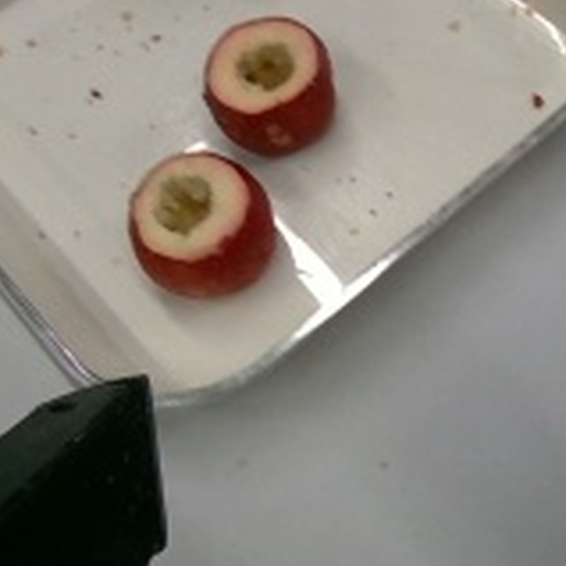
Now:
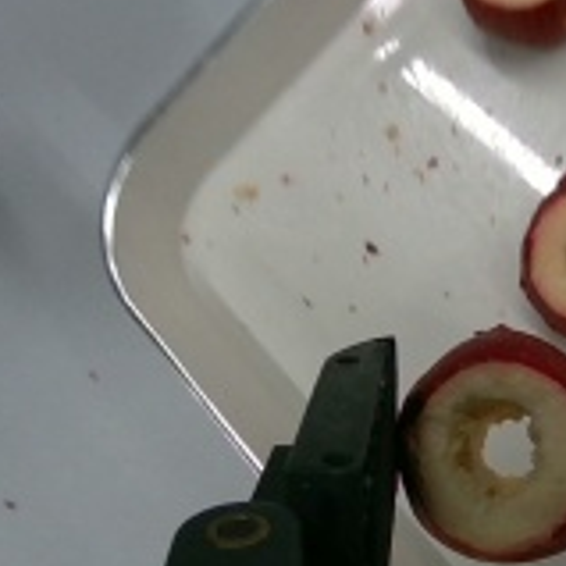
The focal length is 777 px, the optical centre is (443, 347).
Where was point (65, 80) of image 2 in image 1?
out of view
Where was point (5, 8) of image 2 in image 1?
out of view
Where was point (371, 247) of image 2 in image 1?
[96, 93]
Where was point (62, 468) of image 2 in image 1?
out of view
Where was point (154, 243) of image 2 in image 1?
out of view
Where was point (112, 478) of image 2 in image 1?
out of view
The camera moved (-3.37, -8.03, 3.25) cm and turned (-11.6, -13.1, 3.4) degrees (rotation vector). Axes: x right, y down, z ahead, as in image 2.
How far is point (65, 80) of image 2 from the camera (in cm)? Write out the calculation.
In image 1: out of view, so can't triangulate
Depth ~ 20.2 cm
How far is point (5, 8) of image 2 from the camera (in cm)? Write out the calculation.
In image 1: out of view, so can't triangulate
Depth ~ 21.4 cm
